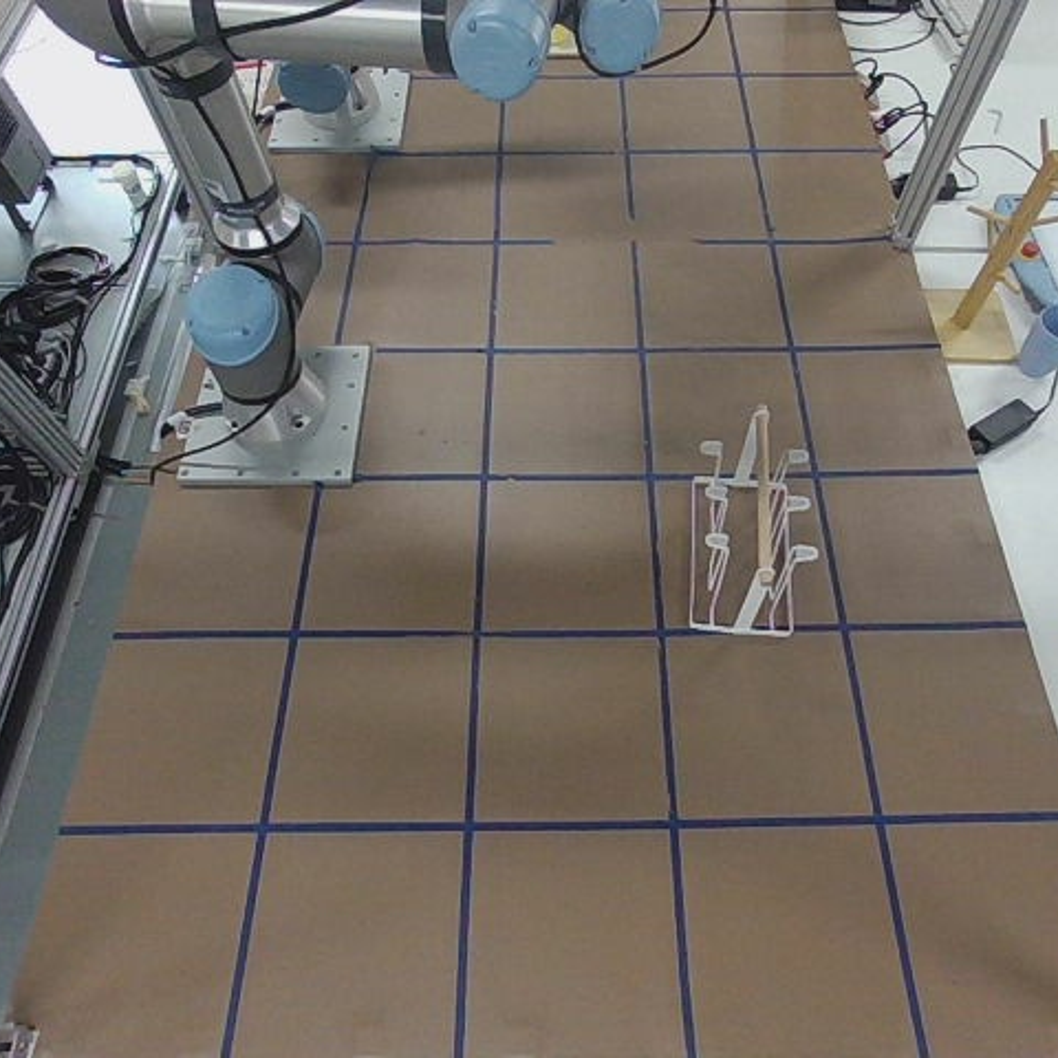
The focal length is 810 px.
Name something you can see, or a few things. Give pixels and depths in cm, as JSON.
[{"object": "black power adapter", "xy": [1019, 415], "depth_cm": 130.2}, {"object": "wooden stand base", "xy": [977, 320], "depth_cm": 139.6}, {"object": "aluminium frame post", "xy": [984, 51], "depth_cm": 110.9}, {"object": "white wire cup rack", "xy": [737, 558], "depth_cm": 111.0}]
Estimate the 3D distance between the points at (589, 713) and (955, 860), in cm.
44.6
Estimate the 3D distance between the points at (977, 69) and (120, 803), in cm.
147.0
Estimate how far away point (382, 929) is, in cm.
89.3
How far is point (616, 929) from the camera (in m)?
0.89
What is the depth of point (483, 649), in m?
1.05
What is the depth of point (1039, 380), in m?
1.35
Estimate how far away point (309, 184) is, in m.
1.49
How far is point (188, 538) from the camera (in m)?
1.13
